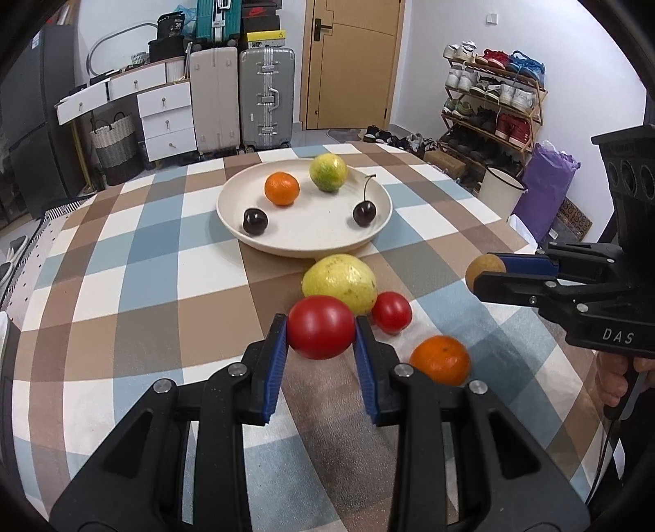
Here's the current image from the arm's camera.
Measure the straight-line distance from point (498,345) to point (286,466).
1: 9 inches 2: 18 inches
=> 1
Which is farther out, point (163,363) or point (225,297)?
1: point (163,363) 2: point (225,297)
=> 2
What's the distance to point (255,128) from the camera position?
1: 67 inches 2: 147 inches
=> 1
Tell me how far into the scene point (286,466) sits, measured from the camera.
1: 3 inches 2: 2 inches 3: 5 inches
=> 3
depth from camera for point (144,246)
1: 11 inches 2: 24 inches
=> 1
Find the distance between point (498,345) and the camera.
1: 32 inches 2: 16 inches 3: 8 inches
=> 3
Estimate how far from the lens point (346,217) is.
1: 28 inches 2: 14 inches 3: 7 inches
=> 2
Estimate the true distance between point (346,217) and point (163,363).
1: 20 inches 2: 11 inches
=> 2
